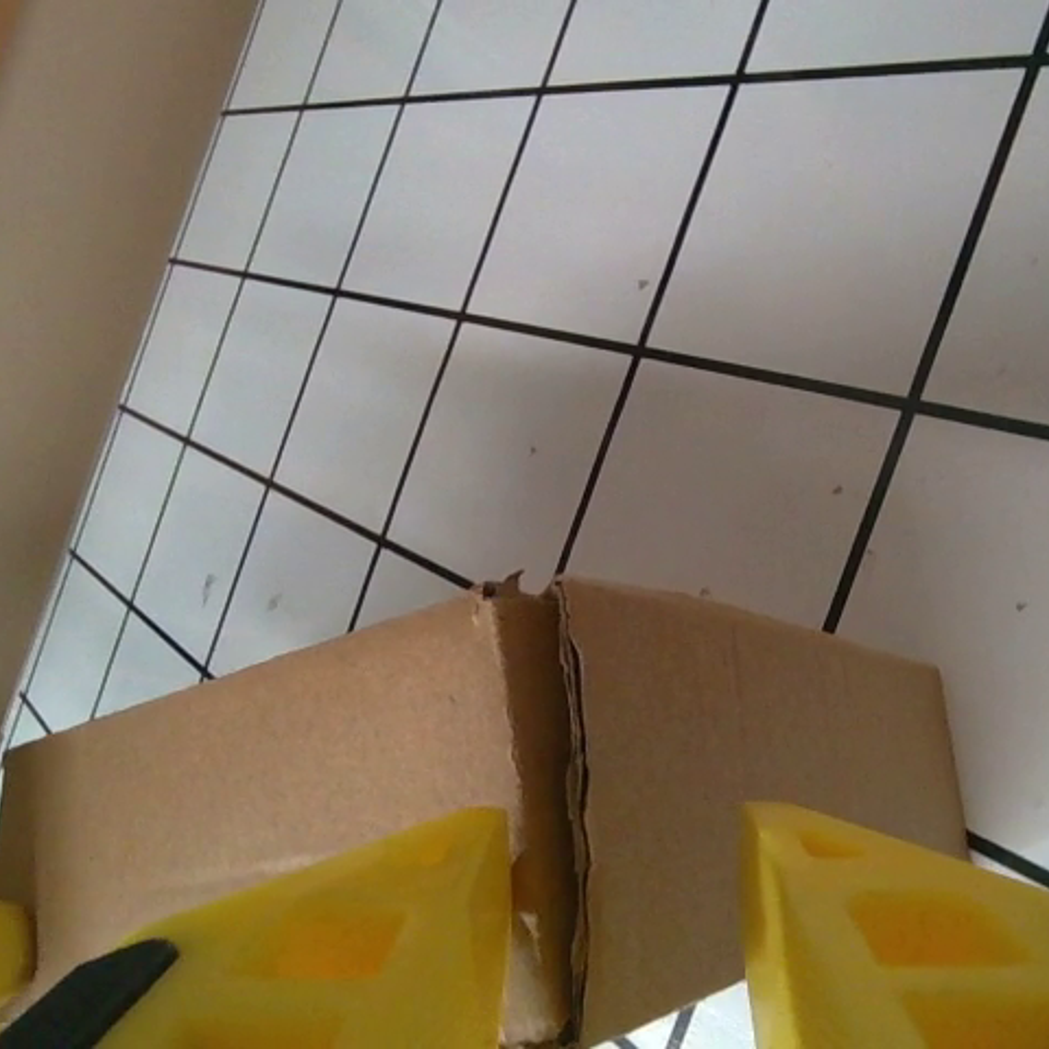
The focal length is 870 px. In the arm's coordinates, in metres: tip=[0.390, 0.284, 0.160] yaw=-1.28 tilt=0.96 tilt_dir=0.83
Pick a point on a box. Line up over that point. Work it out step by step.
Box: at (617, 715)
Going straight down, the gripper lands at: (981, 827)
Gap right in the image ≈ -0.007 m
Gap up in the image ≈ 0.017 m
Image right, in the arm's axes = (cos(yaw), sin(yaw)) = (cos(-1.28), sin(-1.28)) = (0.287, -0.958)
Image up, in the arm's axes = (-sin(yaw), cos(yaw)) = (0.958, 0.287)
Move = gap right · image right + gap up · image up = -0.007 · (0.287, -0.958) + 0.017 · (0.958, 0.287) = (0.014, 0.012) m
New position = tip + move = (0.390, 0.284) + (0.014, 0.012) = (0.404, 0.296) m
Length of the move = √(0.014² + 0.012²) = 0.018 m
Lined up before the move (within 0.02 m)? 0.018 < 0.02, so yes
